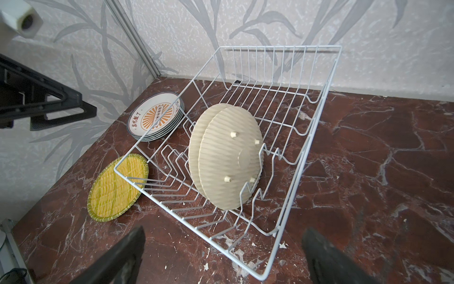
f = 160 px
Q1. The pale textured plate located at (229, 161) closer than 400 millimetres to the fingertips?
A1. Yes

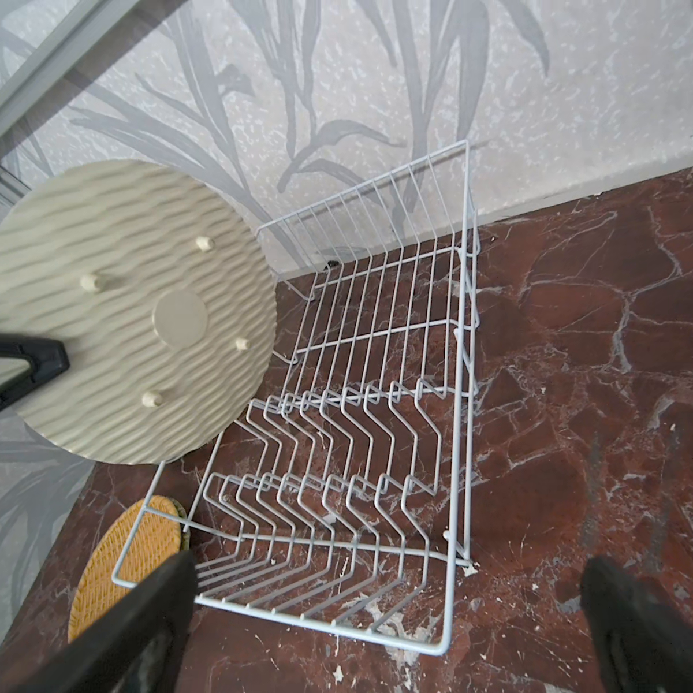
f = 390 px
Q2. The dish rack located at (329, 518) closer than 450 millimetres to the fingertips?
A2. Yes

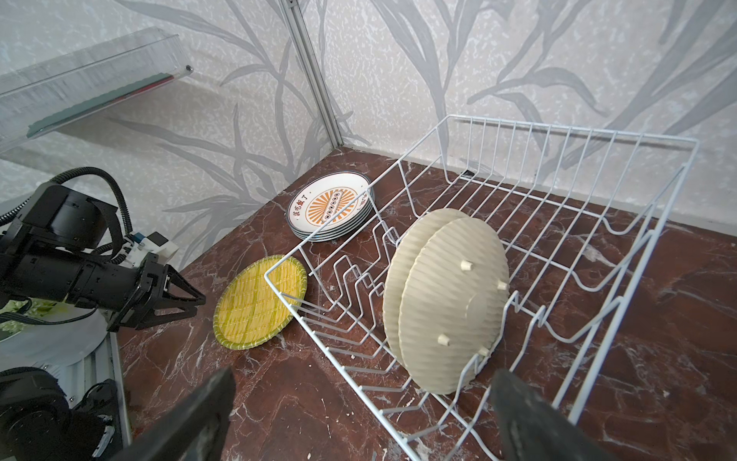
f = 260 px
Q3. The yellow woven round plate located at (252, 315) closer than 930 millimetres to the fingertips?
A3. Yes

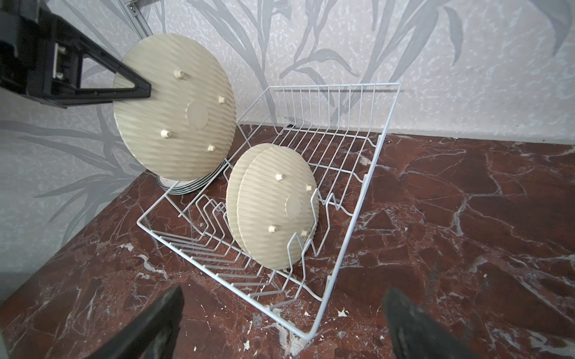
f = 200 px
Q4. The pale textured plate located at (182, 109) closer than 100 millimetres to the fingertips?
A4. No

